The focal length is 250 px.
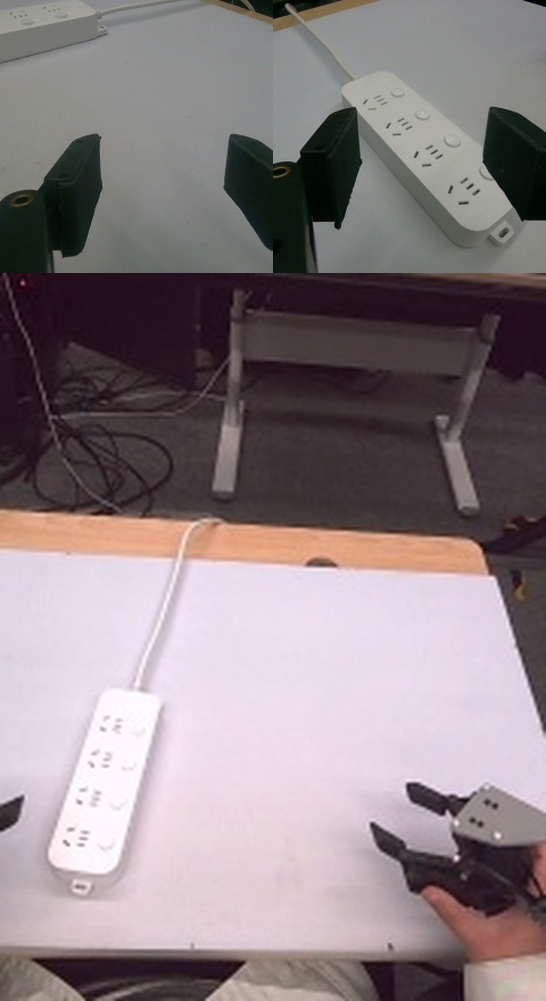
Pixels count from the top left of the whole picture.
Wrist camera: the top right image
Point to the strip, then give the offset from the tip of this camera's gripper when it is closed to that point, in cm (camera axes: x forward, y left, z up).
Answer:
(428, 149), offset (10.5, -0.8, -0.9)

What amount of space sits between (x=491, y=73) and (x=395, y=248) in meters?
0.277

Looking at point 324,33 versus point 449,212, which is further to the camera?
point 324,33

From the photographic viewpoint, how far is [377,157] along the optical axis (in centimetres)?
24.6

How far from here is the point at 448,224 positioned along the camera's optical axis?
0.185m

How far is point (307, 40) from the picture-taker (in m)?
0.397

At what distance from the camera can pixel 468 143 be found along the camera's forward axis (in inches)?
8.79

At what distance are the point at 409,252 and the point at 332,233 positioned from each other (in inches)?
2.43

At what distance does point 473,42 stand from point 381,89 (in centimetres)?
22.9

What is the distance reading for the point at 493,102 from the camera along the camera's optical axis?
31.4 cm

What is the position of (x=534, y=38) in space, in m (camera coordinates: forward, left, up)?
(0.437, -0.220, 0.174)

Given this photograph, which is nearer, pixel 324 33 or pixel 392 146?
pixel 392 146

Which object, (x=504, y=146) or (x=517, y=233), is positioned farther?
(x=517, y=233)

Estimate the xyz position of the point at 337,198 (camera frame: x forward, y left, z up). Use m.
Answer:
(0.080, 0.024, -0.020)

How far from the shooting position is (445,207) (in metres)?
0.181

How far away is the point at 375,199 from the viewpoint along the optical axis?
21.6cm

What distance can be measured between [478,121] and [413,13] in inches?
12.21

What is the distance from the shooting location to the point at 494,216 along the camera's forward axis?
0.583ft
